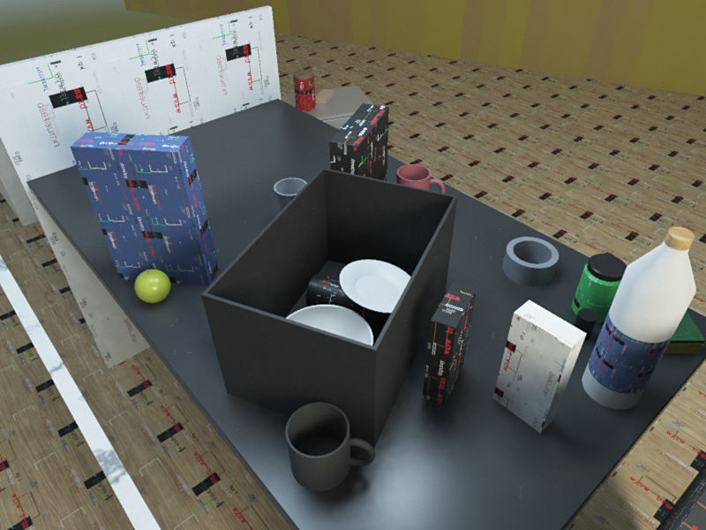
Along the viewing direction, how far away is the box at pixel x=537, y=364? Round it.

30 in

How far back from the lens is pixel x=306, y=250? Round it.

40 in

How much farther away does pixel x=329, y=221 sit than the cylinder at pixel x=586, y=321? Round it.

6 in

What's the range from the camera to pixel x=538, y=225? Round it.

99 in

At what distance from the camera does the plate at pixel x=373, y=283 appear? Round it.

39 in

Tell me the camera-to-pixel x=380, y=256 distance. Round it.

42 in

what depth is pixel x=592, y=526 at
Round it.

57 in

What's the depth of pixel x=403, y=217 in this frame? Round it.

39 in

